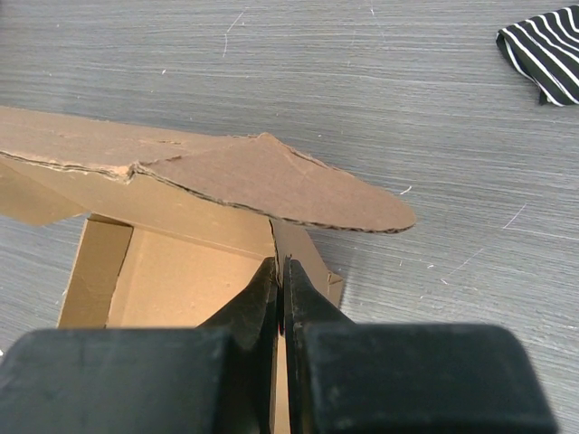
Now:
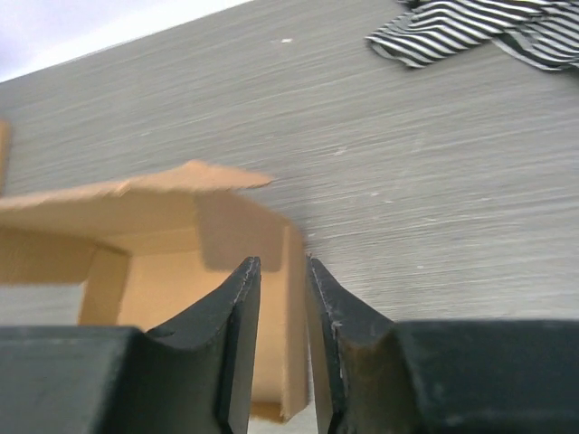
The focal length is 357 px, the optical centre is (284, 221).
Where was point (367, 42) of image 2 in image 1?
[497, 35]
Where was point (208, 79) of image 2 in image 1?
[259, 16]
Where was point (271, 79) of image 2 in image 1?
[344, 47]
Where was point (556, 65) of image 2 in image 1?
out of view
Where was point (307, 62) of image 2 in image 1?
[400, 38]
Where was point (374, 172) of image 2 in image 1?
[441, 236]
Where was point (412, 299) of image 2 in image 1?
hidden
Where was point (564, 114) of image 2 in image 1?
out of view
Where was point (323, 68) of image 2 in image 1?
[420, 55]
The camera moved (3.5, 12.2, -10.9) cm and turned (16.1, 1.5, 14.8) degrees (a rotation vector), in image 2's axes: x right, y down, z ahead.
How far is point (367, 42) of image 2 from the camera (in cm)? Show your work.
Match in image 1: (497, 35)
Lens distortion: small
Corrected for the turn = (497, 35) rotated by (-16.1, -1.5, -14.8) degrees = (426, 110)
Shift in y = 110 - 42 = 68 px
Pixels from centre = 110 - 221 = -111 px
Depth = (focal length * move down - pixels from centre * move ahead) / shift = (357 * 12.2 - (-111) * (-10.9)) / 68 = (4355.4 - 1209.9) / 68 = 3145.5 / 68 = 46.3 cm
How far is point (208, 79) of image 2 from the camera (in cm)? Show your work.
Match in image 1: (259, 16)
Lens distortion: small
Corrected for the turn = (259, 16) rotated by (-16.1, -1.5, -14.8) degrees = (218, 145)
Shift in y = 145 - 79 = 66 px
Pixels from centre = 145 - 221 = -76 px
Depth = (focal length * move down - pixels from centre * move ahead) / shift = (357 * 12.2 - (-76) * (-10.9)) / 66 = (4355.4 - 828.4) / 66 = 3527 / 66 = 53.4 cm
